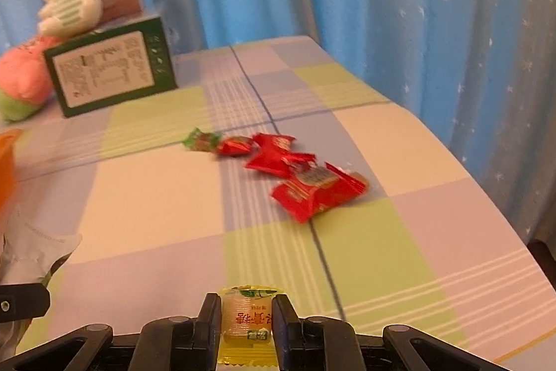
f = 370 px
Can you estimate how wide the red wrapper at (314, 190) actually is? 3.8cm
Can you tell how far the red wrapper at (314, 190) is from the camera? 29.7cm
